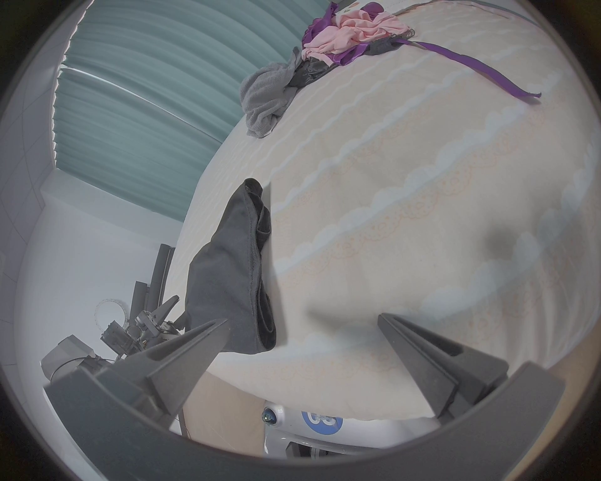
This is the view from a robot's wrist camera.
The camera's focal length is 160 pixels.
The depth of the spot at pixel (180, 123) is 44.9 inches.
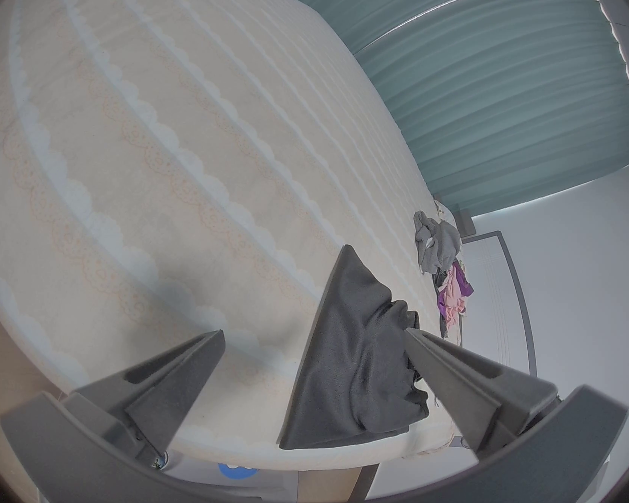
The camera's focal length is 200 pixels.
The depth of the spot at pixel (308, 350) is 6.7 inches.
